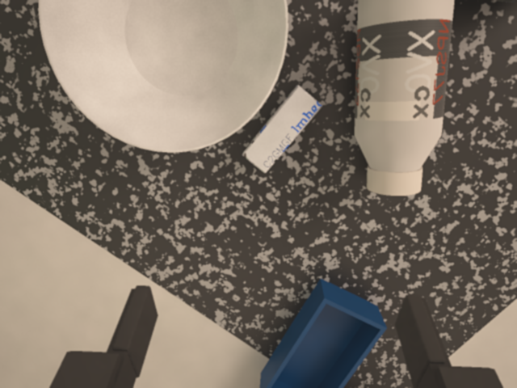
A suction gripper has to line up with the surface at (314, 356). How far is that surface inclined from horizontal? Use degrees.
0
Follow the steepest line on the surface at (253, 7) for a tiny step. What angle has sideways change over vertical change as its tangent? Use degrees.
47
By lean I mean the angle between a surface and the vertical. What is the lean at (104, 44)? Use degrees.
48
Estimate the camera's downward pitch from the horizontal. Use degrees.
73
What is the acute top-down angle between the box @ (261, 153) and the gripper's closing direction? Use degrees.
52
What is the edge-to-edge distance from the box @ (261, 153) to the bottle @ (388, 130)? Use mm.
18
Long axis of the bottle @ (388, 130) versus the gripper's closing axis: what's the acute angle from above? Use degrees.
86
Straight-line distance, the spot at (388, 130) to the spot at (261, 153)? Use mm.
74
